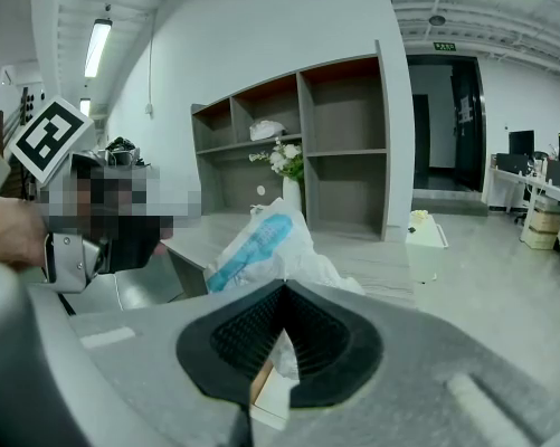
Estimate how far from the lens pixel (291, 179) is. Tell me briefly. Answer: The z-distance from the camera to pixel (291, 179) is 0.608 meters.
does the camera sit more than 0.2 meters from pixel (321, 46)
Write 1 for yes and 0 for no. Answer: 1
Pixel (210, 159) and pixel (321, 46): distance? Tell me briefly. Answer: Between pixel (210, 159) and pixel (321, 46), the distance is 0.756 meters.
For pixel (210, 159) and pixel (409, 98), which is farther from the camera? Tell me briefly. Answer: Comparing pixel (409, 98) and pixel (210, 159), the more distant object is pixel (210, 159).
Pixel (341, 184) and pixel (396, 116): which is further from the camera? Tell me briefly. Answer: Looking at pixel (341, 184) and pixel (396, 116), the one further back is pixel (341, 184).
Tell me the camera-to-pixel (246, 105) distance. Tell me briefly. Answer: The range from the camera to pixel (246, 105) is 0.619 meters.
